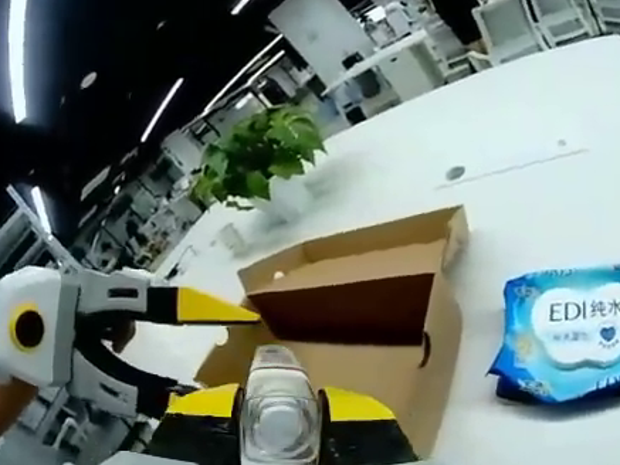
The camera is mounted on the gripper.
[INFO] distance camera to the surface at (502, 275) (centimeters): 29
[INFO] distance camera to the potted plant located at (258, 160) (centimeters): 69
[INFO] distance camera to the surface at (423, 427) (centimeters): 18
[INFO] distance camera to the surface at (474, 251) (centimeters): 34
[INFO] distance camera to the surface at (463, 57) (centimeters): 225
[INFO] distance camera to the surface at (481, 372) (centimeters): 23
